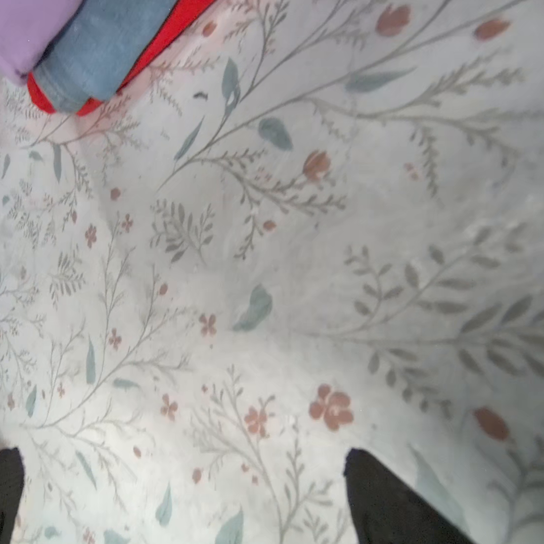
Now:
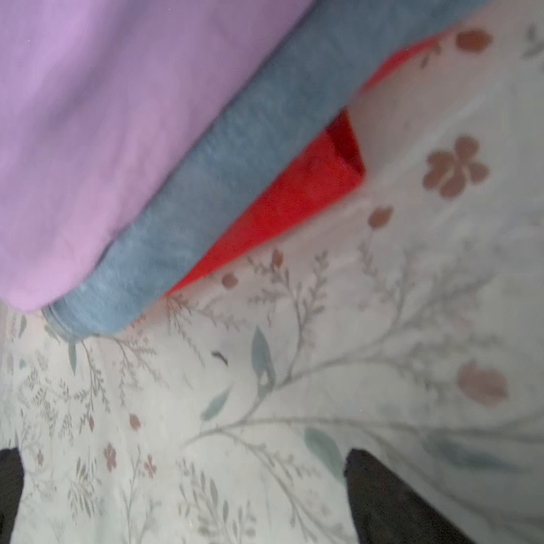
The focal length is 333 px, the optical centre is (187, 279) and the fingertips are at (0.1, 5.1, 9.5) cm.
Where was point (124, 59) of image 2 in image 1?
out of view
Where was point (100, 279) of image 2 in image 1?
[92, 10]
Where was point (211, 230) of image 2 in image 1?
out of view
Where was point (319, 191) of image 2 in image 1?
out of view
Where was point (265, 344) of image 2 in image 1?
[235, 69]
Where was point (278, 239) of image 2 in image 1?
out of view
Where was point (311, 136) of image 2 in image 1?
out of view
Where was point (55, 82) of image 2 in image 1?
out of view
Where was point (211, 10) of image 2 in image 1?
out of view
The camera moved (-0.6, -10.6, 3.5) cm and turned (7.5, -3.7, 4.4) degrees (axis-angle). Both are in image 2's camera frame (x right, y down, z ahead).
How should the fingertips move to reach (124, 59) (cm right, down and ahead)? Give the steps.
In image 1: out of view, so can't triangulate
Depth by eye ≈ 9.2 cm
Right of the camera ≈ -1.7 cm
Down from the camera ≈ -5.7 cm
From the fingertips = (right, down, depth) − fingertips = (-1.7, -5.7, 9.2) − (0.1, 5.1, 9.5) = (-1.8, -10.8, -0.3) cm
Would the fingertips close on that exact spot? no
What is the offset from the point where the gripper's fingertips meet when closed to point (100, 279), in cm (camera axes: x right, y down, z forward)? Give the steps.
In image 1: (92, 10)
Lens distortion: small, but non-square pixels can throw off triangulation
Depth by eye ≈ 14.8 cm
Right of the camera = (x − centre x) × depth / focal length = (100 − 187) × 14.8 / 333 = -3.9 cm
Down from the camera = (y − centre y) × depth / focal length = (279 − 279) × 14.8 / 333 = 0.0 cm
From the fingertips = (right, down, depth) − fingertips = (-3.9, 0.0, 14.8) − (0.1, 5.1, 9.5) = (-4.0, -5.1, 5.3) cm
Would the fingertips close on that exact spot? no
